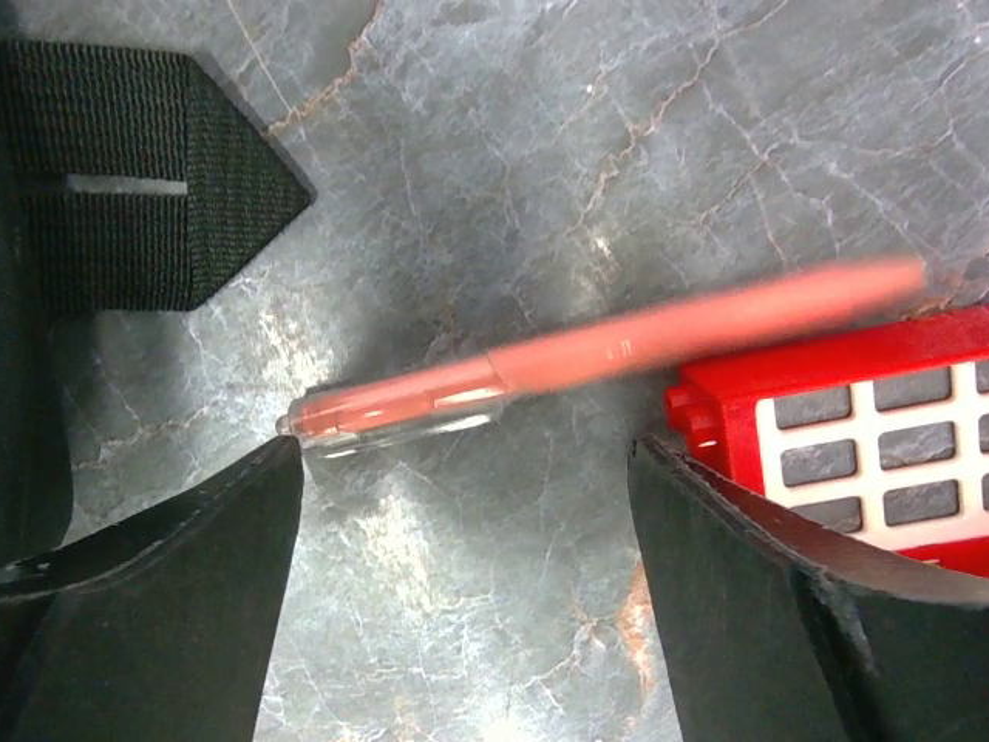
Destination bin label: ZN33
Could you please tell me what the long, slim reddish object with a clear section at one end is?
It looks like a pen.
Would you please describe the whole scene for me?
A reddish pen with a clear end lies on a grey, veined, marble-like surface between two dark gripper fingers. To the right is a red object with a white grid on it, and to the left is a black item with a ribbed fabric strap that ends in a point.
Gripper aimed at the spot seen at (932, 439), within 5 centimetres?
no
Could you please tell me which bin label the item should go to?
The item should go to the bin labelled ZN33.
I want to know how far the red pen seen at (595, 359) is from the camera.
15.0 centimetres
In this wrist-cam shot, is the red pen seen at (595, 359) right of the fingers?
yes
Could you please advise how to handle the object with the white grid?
Please grip it gently by its solid outer edges rather than by the grid.
